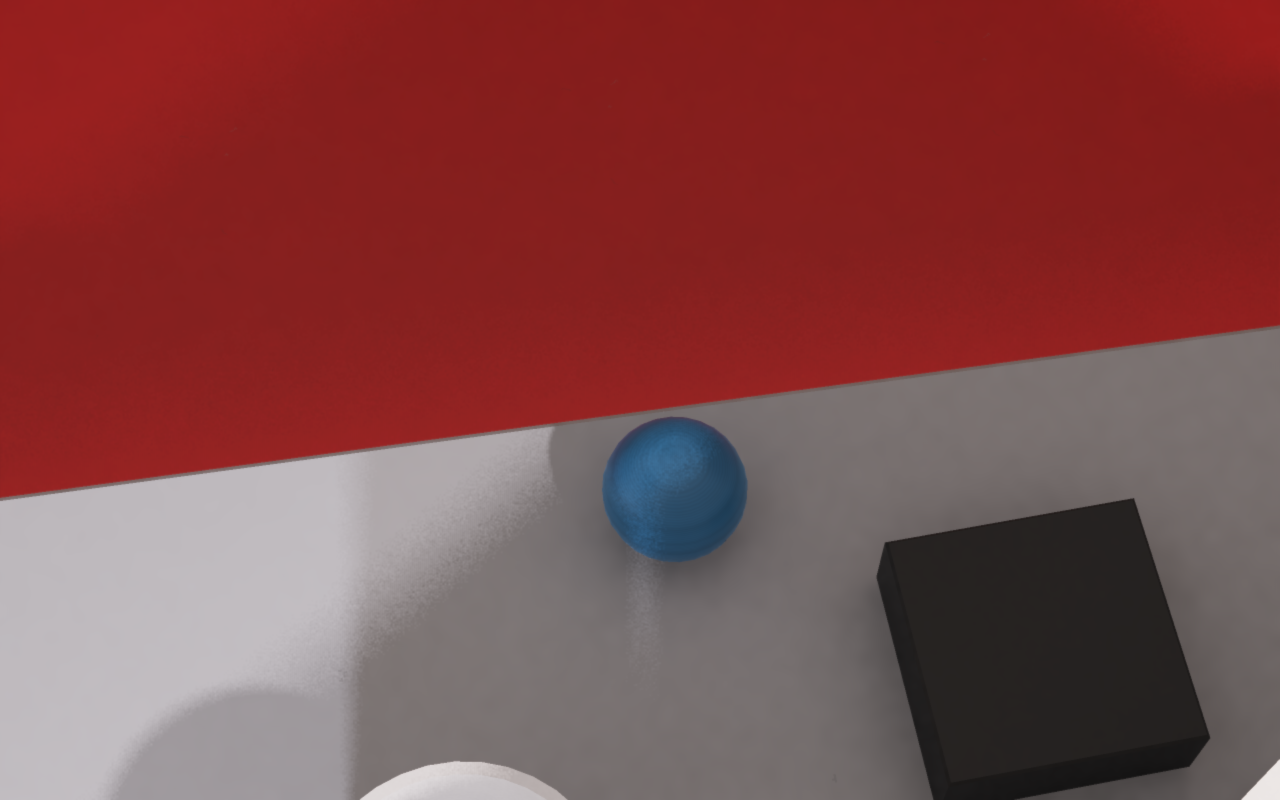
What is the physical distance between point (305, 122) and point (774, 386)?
13.99 inches

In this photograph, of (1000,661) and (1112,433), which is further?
(1112,433)

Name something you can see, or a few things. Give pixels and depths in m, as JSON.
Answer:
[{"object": "box", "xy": [1039, 654], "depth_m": 0.571}]

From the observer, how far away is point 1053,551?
22.99 inches

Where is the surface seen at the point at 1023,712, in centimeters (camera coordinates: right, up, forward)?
(9.9, -8.0, 56.4)

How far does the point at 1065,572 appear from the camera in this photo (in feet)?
1.907

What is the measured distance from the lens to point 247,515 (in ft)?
2.028

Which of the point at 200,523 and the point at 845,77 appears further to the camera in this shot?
the point at 845,77

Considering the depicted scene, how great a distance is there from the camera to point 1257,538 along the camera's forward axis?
2.014 ft

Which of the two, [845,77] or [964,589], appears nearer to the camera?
[964,589]

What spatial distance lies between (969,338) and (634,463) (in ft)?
2.593

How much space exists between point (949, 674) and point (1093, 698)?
3.7 centimetres

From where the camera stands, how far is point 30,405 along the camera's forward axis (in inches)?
52.29

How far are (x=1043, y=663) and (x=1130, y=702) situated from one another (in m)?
0.024

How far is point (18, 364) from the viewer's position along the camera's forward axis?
4.399 feet

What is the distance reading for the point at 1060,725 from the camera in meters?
0.562

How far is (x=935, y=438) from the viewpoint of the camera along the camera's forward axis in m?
0.628

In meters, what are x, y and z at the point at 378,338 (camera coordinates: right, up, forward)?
(-0.161, 0.038, 1.348)
